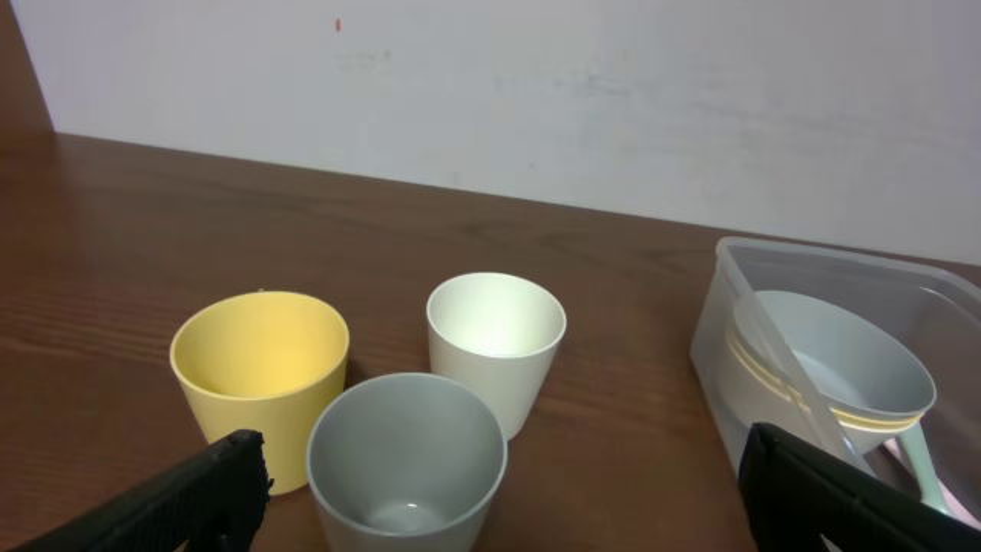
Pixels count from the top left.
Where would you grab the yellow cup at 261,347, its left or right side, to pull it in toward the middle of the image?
right
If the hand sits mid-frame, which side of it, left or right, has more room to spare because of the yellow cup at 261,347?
right
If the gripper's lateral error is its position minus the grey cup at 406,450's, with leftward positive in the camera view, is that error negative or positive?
negative
